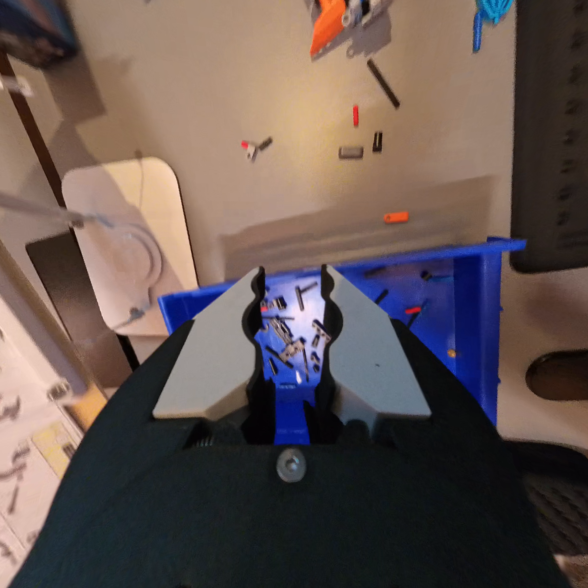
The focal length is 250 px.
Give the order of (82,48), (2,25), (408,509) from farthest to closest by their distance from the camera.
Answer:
(82,48) > (2,25) > (408,509)

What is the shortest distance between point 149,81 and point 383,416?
0.372m

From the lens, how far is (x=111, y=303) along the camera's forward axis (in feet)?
1.173

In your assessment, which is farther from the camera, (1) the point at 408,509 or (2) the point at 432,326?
(2) the point at 432,326

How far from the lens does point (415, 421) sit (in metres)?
0.061

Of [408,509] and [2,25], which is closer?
[408,509]

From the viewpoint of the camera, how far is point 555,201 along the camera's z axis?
0.212 m

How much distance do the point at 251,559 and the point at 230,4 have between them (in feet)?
1.212

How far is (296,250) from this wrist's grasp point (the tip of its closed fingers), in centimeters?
14.1

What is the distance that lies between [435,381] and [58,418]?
0.248 meters

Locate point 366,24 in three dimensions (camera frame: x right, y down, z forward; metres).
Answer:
(0.063, -0.232, 0.212)

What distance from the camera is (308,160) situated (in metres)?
0.257

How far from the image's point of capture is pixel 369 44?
8.64 inches

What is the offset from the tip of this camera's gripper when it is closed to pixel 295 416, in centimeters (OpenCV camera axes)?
(0.2, 17.3, 16.7)

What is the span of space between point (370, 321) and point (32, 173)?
47.0 cm

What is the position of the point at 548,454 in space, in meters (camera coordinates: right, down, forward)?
(0.297, 0.187, 0.288)

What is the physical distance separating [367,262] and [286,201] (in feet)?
0.455

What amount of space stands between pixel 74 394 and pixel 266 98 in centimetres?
30.6

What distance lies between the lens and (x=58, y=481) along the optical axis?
179mm

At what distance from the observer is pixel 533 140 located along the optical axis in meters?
0.206

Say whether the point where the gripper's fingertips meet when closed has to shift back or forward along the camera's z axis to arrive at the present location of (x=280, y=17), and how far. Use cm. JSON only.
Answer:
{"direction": "forward", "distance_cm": 7.4}

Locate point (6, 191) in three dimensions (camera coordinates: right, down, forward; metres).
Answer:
(-0.398, -0.142, 0.341)

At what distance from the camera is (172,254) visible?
1.039 ft

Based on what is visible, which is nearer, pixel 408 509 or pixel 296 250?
pixel 408 509

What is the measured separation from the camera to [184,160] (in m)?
0.282

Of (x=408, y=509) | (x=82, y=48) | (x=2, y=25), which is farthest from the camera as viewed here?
(x=82, y=48)

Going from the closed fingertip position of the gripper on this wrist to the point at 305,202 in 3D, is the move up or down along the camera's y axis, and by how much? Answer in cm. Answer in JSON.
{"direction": "up", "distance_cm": 8.5}
